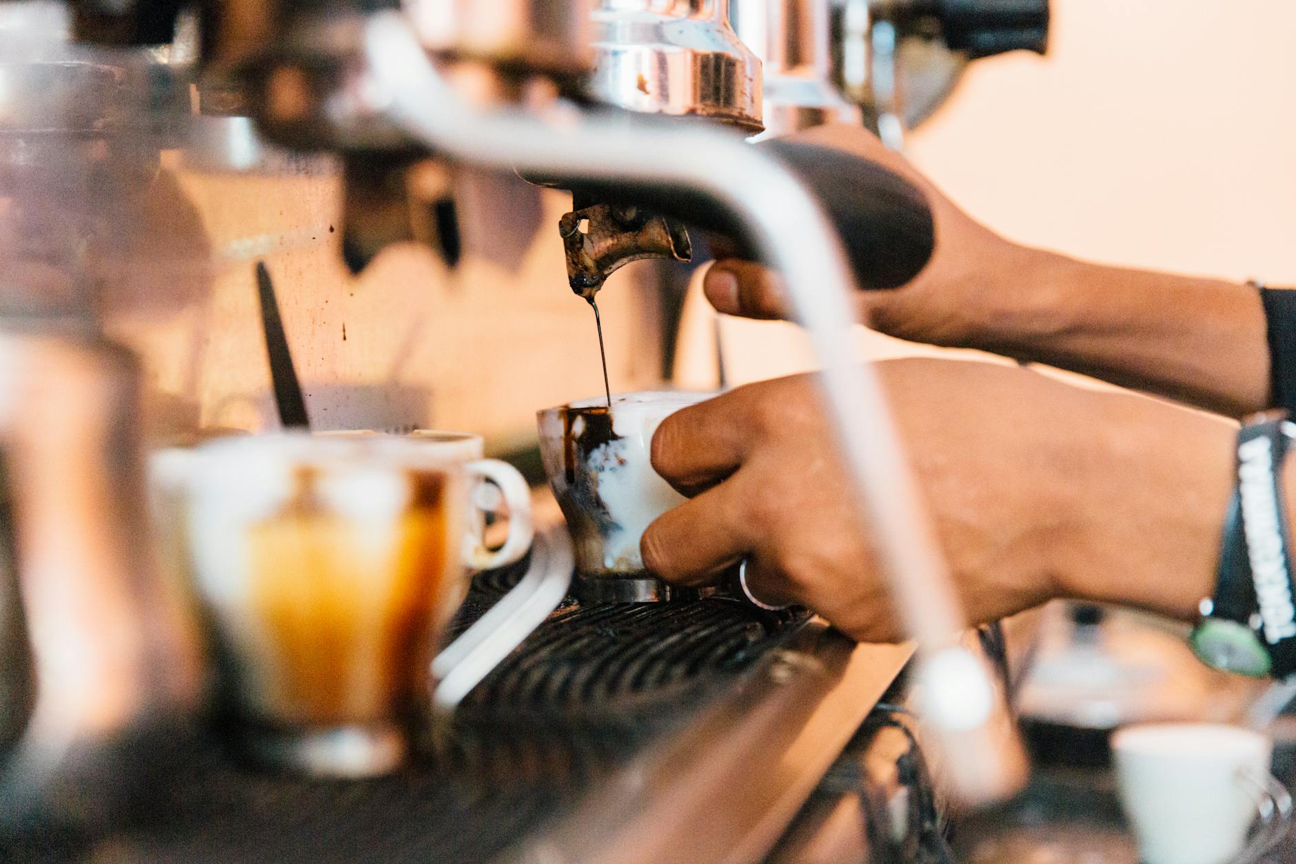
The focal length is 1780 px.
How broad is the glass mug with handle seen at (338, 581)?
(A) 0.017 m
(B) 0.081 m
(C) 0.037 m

B

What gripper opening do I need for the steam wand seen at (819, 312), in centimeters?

1.2 cm

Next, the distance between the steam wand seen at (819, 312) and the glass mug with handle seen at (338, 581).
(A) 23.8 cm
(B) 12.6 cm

B

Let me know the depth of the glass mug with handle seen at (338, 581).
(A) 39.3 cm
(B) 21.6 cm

A

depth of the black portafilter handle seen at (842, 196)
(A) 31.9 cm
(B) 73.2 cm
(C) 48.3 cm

C

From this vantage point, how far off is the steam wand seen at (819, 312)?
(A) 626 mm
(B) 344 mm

B

